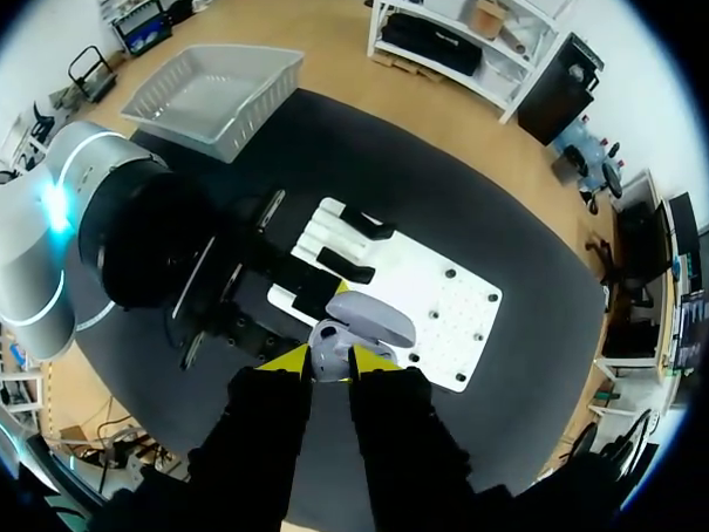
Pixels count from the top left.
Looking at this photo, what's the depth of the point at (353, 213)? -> 30.0 cm
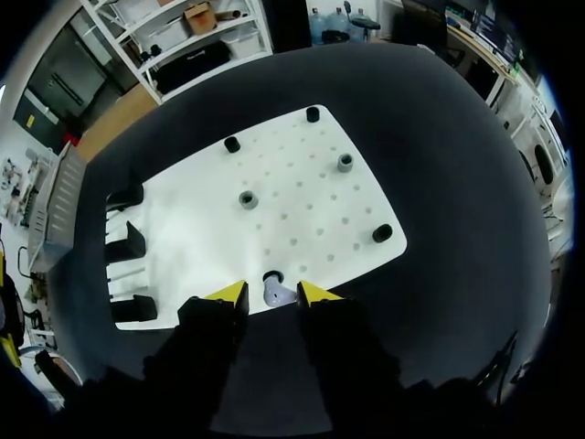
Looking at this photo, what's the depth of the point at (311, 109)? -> 15.8 cm
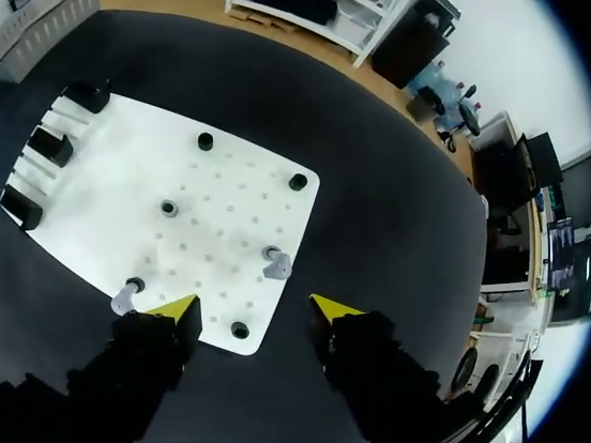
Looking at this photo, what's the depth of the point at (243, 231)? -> 16.3 cm
